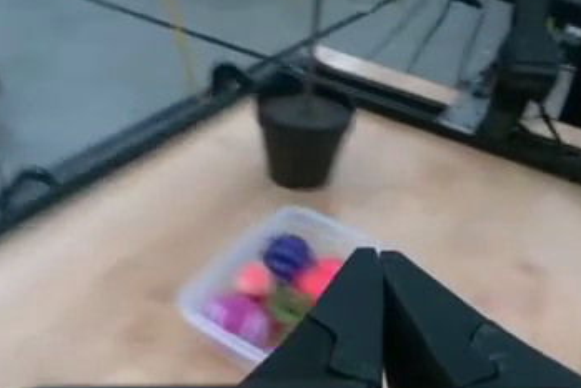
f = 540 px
From the wrist camera, does the tupperware at 267,285 show up left or right of the gripper?
A) right
B) left
-> B
Which direction along the image's vertical axis must the gripper shift to point at the tupperware at 267,285?
A) up
B) down
-> B
Distance from the jaw tips to the tupperware at 267,285 along the approach axis?
A) 16 centimetres
B) 31 centimetres
C) 8 centimetres
D) 4 centimetres
-> B
